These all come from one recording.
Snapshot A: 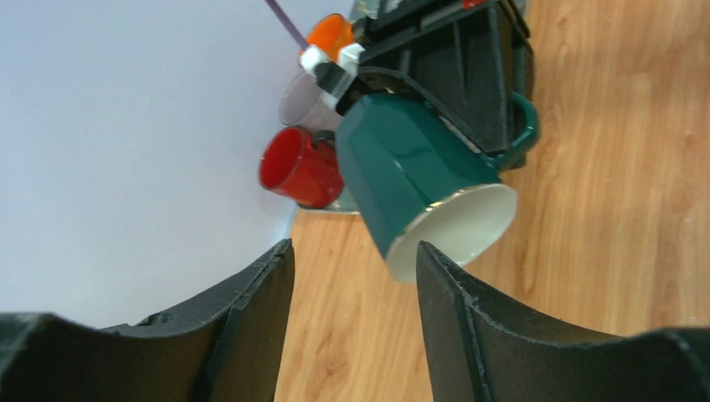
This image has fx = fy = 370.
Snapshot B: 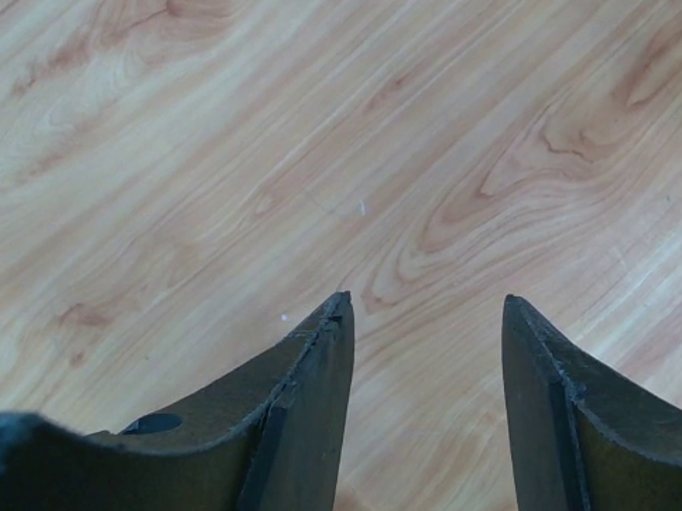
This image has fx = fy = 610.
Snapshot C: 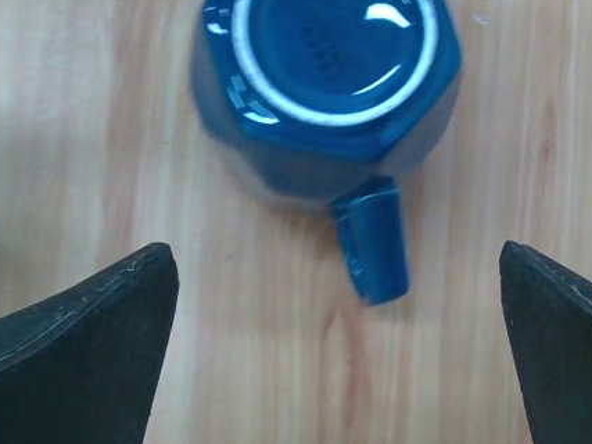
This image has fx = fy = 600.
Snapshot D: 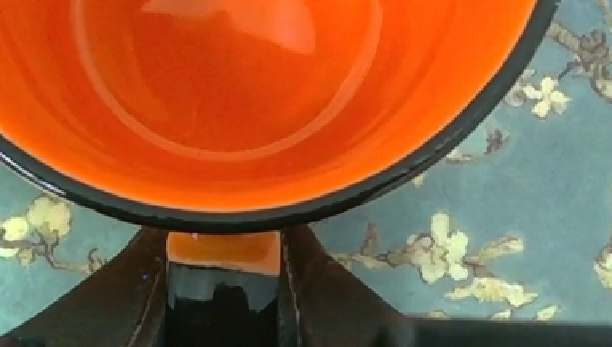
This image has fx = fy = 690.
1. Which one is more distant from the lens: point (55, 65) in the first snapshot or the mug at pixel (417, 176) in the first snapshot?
point (55, 65) in the first snapshot
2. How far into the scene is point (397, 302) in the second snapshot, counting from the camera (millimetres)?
about 290 mm
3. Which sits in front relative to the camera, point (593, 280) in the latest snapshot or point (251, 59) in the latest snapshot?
point (251, 59) in the latest snapshot
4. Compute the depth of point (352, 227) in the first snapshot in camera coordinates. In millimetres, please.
about 477 mm
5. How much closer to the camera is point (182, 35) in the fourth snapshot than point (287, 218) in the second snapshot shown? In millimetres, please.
176 mm
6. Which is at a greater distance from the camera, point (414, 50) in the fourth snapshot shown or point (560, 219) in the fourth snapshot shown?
point (560, 219) in the fourth snapshot shown
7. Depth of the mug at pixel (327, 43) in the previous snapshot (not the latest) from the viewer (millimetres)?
about 136 mm
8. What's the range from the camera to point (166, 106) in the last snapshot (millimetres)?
about 124 mm
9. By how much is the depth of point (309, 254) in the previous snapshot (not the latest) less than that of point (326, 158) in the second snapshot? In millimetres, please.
54 mm
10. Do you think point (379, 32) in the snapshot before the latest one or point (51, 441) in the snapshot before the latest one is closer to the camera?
point (51, 441) in the snapshot before the latest one
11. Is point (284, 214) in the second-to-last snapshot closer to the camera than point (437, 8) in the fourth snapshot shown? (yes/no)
no
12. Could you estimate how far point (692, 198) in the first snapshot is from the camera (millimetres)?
about 263 mm
